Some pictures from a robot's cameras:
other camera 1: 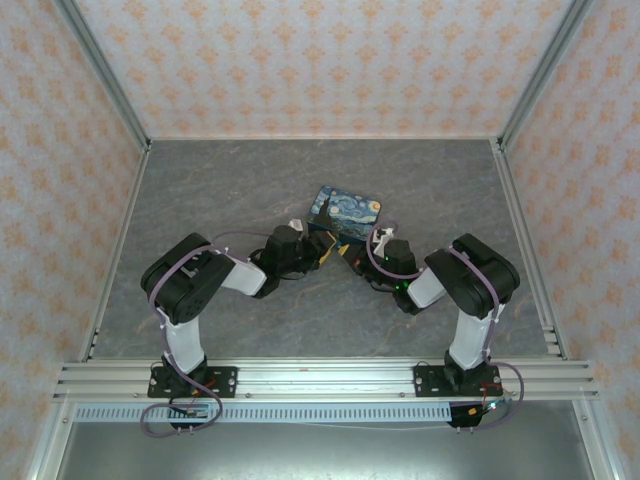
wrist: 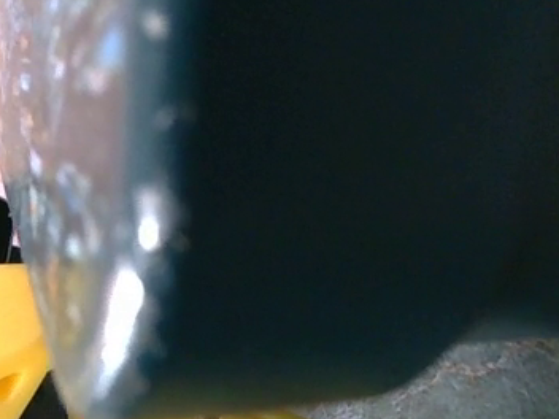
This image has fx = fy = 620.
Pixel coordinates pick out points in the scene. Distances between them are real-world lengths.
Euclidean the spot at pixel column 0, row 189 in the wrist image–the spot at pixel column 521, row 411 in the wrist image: 697 mm
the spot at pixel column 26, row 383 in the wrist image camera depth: 95 mm
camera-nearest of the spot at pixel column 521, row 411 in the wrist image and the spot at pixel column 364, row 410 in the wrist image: the spot at pixel column 521, row 411 in the wrist image
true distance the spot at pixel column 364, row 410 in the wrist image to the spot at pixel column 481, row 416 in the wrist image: 34 mm
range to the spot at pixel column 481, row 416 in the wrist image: 106 mm
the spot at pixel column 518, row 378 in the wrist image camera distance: 100 mm
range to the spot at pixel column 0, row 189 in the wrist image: 692 mm
